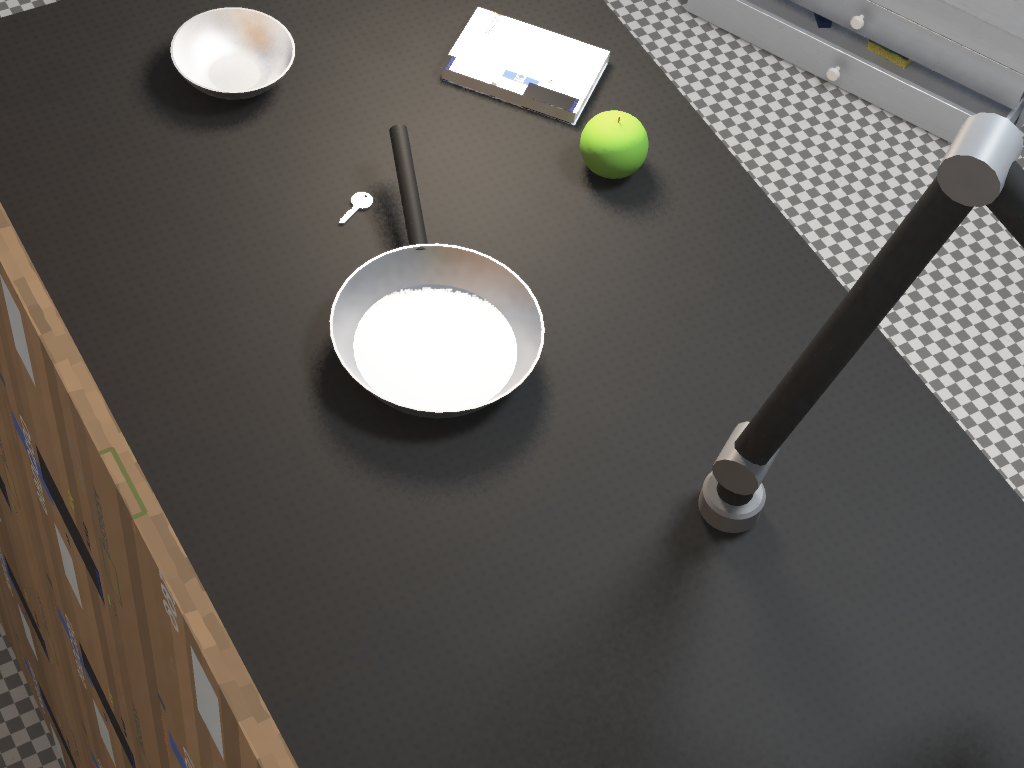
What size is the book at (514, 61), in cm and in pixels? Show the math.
Physical span ≈ 18.9 cm
Edge pixels: (456, 41), (593, 89)
Span in pixels = √((593 - 456)² + (89 - 41)²) = 145 px
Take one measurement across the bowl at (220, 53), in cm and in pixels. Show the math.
Physical span ≈ 15.2 cm
Edge pixels: (171, 53), (294, 53)
Span in pixels = 294 - 171 = 123 px
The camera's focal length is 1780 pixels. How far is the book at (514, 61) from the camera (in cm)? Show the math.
Distance = focal length × physical span / span in pixels = 1780 × 18.9 / 145 = 232.0 cm
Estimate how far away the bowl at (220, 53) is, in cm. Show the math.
Distance = focal length × physical span / span in pixels = 1780 × 15.2 / 123 = 220.0 cm
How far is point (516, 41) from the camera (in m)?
2.306
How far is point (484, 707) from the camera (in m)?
1.762
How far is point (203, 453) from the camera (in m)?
1.910
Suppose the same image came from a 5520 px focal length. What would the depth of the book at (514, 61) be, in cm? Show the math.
Distance = focal length × physical span / span in pixels = 5520 × 18.9 / 145 = 719.5 cm
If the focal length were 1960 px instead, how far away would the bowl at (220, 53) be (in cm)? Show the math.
Distance = focal length × physical span / span in pixels = 1960 × 15.2 / 123 = 242.2 cm
